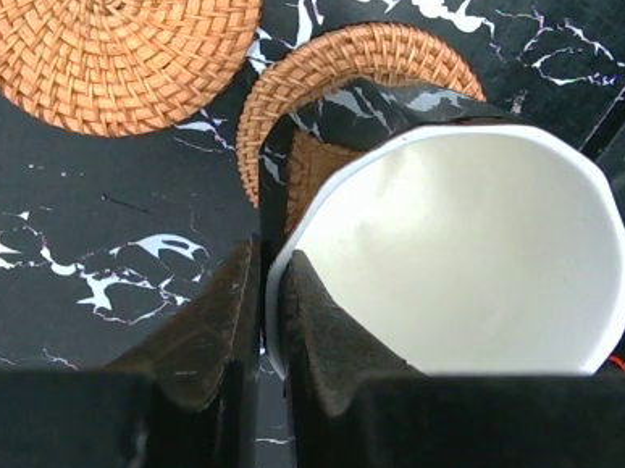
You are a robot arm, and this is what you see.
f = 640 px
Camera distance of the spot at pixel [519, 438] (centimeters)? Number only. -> 3.3
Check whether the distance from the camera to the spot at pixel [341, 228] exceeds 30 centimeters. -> No.
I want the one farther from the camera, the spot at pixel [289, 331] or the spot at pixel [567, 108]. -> spot at pixel [567, 108]
